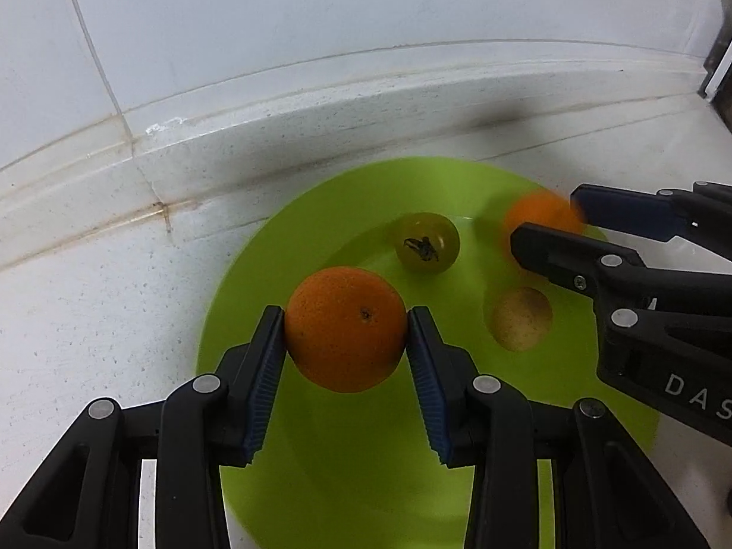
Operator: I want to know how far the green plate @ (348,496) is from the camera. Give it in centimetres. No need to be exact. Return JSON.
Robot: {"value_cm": 11}
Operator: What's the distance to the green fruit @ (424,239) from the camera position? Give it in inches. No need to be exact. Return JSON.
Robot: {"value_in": 6}
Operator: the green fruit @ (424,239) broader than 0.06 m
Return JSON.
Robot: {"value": false}
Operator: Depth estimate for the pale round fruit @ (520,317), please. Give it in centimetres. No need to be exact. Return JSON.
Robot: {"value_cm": 14}
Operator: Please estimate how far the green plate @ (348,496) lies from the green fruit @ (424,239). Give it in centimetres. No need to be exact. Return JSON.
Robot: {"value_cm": 11}
